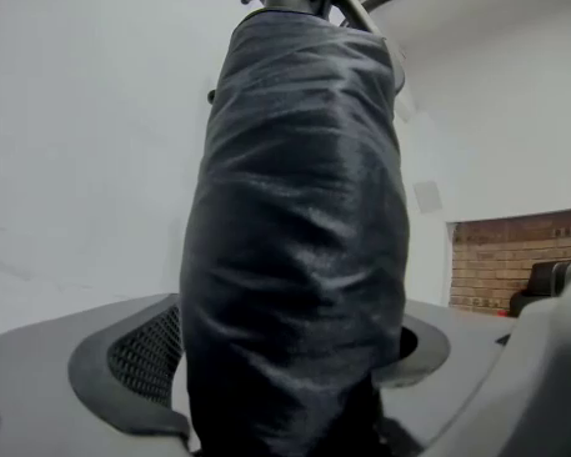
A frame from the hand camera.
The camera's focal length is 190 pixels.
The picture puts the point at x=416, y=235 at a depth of 1146 millimeters.
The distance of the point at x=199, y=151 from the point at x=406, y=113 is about 1545 millimeters.
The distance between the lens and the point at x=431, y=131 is 1159 millimeters.
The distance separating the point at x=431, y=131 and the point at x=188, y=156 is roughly 1685 millimeters.
